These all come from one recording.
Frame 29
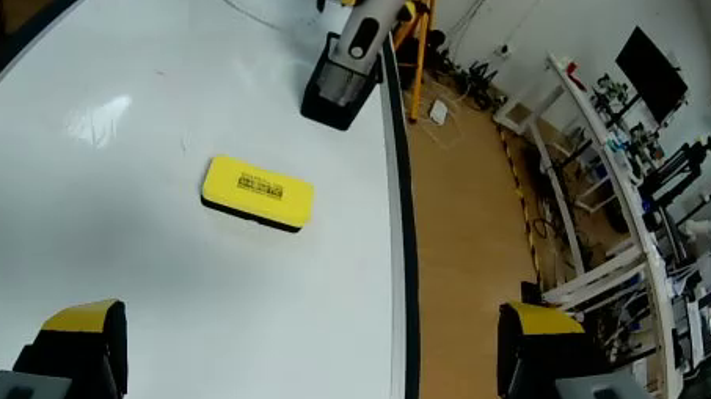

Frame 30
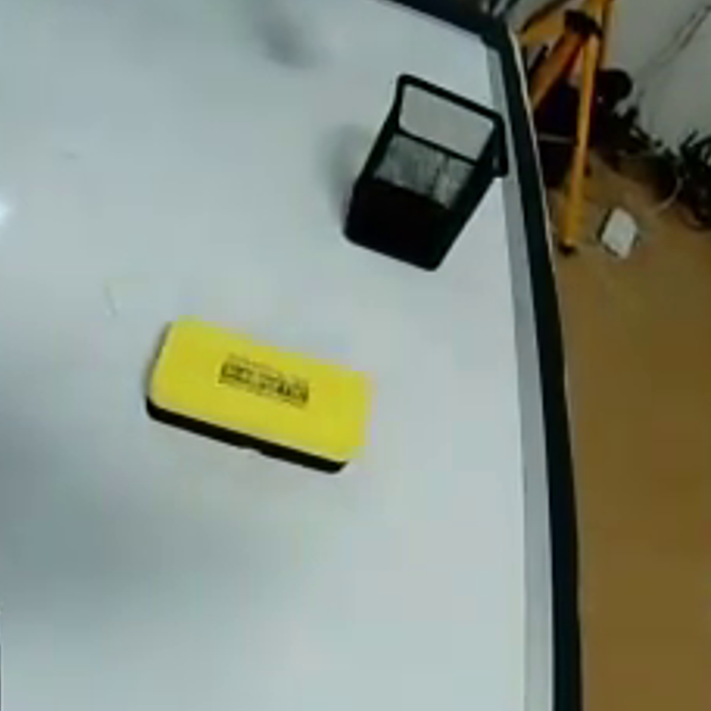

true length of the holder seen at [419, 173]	119 millimeters
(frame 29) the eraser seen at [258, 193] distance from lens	330 millimeters
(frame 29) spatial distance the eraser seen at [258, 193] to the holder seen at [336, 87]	168 millimeters
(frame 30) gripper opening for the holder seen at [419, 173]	75 millimeters
